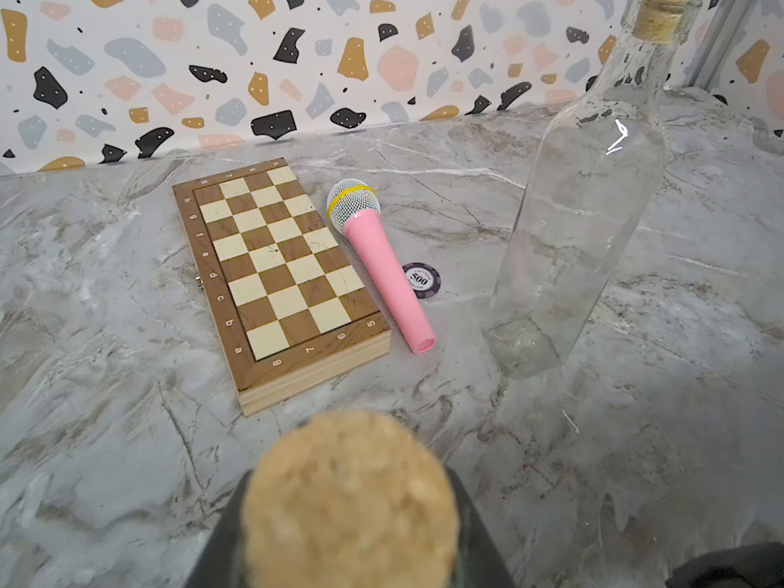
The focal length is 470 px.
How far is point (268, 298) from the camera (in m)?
0.380
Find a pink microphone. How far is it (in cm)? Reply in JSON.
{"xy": [353, 202], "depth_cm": 44.0}
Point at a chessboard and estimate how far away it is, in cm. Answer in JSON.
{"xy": [301, 323], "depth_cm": 36.5}
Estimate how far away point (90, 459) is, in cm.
32.0
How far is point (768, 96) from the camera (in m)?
0.670
